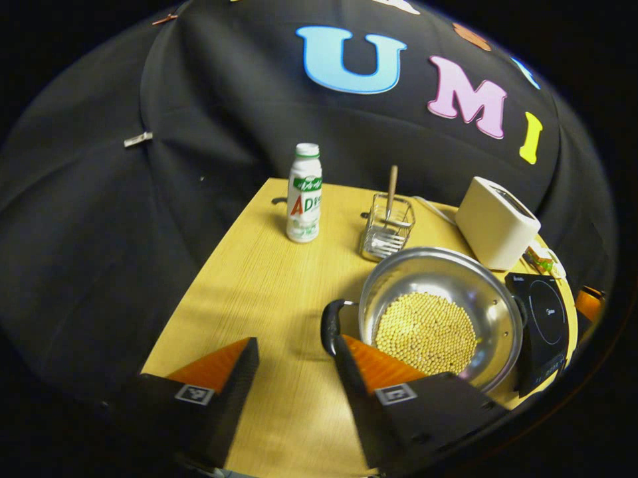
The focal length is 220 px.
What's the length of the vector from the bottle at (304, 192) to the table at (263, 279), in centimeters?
16.8

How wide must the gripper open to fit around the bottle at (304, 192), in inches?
2.1

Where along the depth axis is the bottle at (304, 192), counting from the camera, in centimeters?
33.2

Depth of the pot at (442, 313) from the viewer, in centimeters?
28.0

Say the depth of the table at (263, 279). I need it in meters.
0.334

